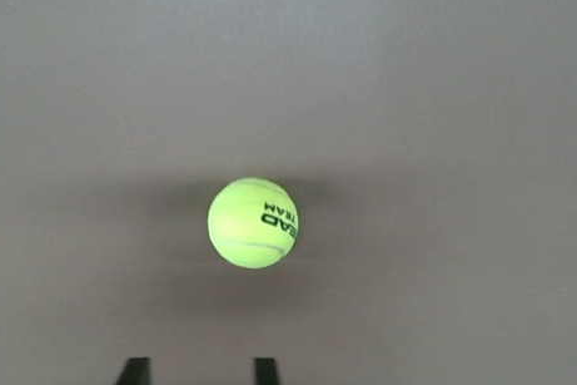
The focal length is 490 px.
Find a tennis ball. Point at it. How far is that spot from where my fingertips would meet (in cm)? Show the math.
Where the fingertips would meet: pixel (199, 384), depth ≈ 16.4 cm
Tennis ball: pixel (253, 220), depth ≈ 32.7 cm
Ahead = object depth − fingertip depth = 32.7 − 16.4 = 16.3 cm
Right of the fingertips ≈ 2.6 cm
Down from the fingertips ≈ -5.0 cm
Total distance = √(ahead² + right² + down²) = √(16.3² + 2.6² + (-5.0)²) = 17.2 cm
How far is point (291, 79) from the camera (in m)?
0.358
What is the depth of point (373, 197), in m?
0.378
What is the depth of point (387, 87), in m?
0.357
